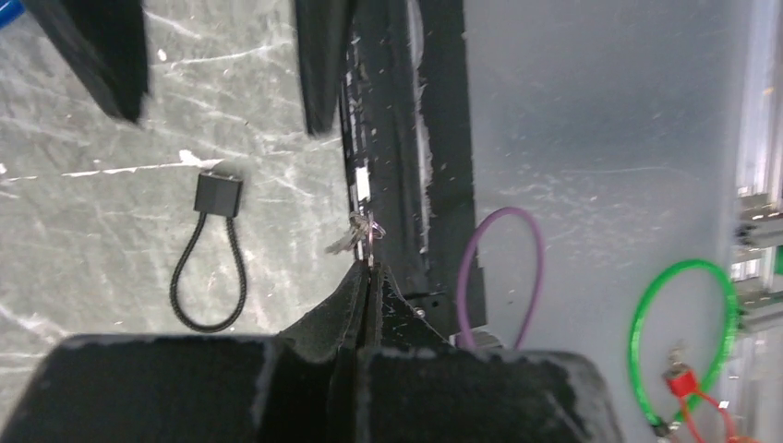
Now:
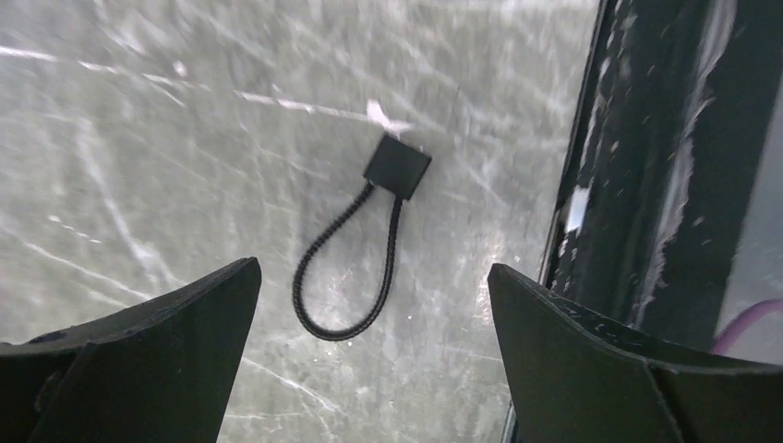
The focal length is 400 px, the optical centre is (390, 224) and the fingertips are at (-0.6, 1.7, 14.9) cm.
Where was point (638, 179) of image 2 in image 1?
[397, 150]
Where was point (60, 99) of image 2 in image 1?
out of view
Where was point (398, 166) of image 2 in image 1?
[216, 196]
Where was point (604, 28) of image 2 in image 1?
[343, 52]
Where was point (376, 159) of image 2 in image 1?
[199, 195]
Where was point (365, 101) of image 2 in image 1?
[176, 151]
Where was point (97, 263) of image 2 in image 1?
out of view
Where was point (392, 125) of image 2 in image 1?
[205, 163]
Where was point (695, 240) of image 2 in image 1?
[445, 179]
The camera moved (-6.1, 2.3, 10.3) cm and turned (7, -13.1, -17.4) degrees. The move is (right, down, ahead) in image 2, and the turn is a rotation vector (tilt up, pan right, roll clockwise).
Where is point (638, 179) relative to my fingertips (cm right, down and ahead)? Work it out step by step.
In image 1: (397, 150)
Lens distortion: small
Corrected for the turn = (397, 150) rotated by (-7, 13.1, 17.4) degrees = (504, 217)
Shift in x = 504 - 638 = -134 px
Pixels from centre = 504 - 390 = 114 px
Depth = (focal length · move right - pixels from centre · move ahead) / shift = (400 · (-6.1) - 114 · 10.3) / (-134) = (-2440 - 1174.2) / (-134) = -3614.2 / (-134) = 27.0 cm
Right of the camera ≈ 17.0 cm
Down from the camera ≈ -3.0 cm
From the fingertips = (right, down, depth) - fingertips = (17.0, -3.0, 27.0) - (-0.6, 1.7, 14.9) = (17.6, -4.7, 12.1) cm
Between the fingers? no
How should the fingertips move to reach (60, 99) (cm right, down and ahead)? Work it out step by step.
In image 1: out of view, so can't triangulate
Depth by eye ≈ 25.1 cm
Right of the camera ≈ -21.0 cm
Down from the camera ≈ -8.0 cm
From the fingertips = (right, down, depth) - fingertips = (-21.0, -8.0, 25.1) - (-0.6, 1.7, 14.9) = (-20.4, -9.7, 10.2) cm
Between the fingers? no
